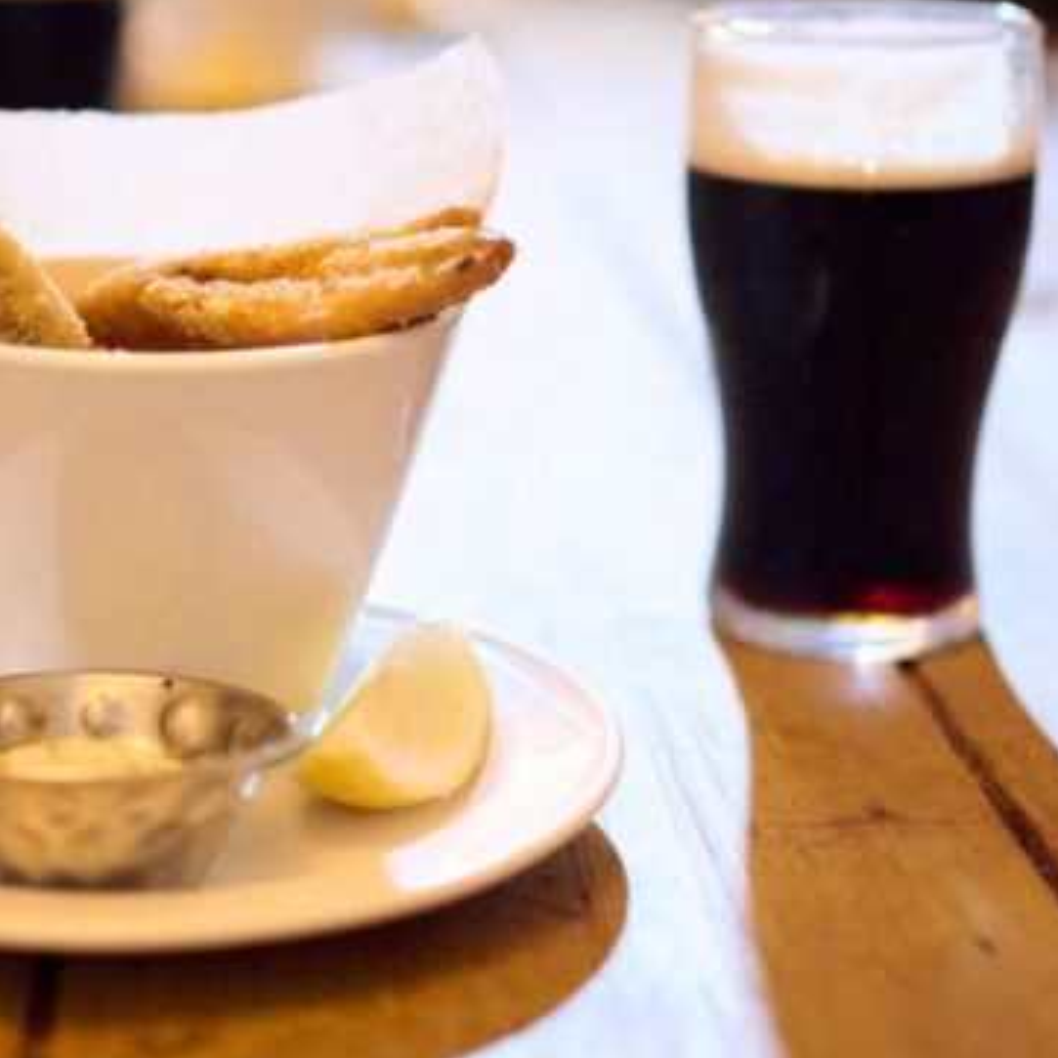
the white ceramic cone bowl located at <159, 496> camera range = 64 centimetres
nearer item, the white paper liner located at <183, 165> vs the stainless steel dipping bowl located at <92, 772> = the stainless steel dipping bowl
